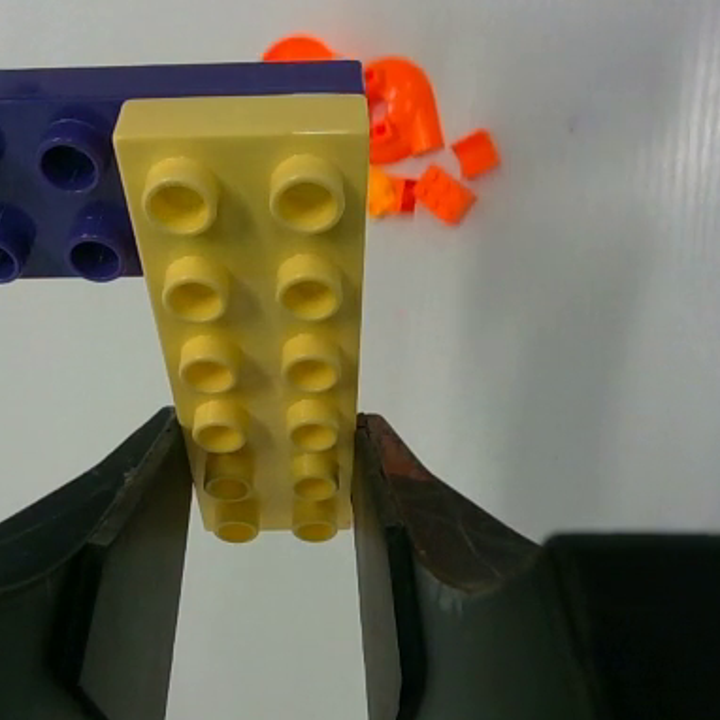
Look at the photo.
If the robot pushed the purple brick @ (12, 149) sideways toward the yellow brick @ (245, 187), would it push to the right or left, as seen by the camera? right
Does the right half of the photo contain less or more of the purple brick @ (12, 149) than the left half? less
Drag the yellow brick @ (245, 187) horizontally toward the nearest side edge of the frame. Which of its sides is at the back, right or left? right
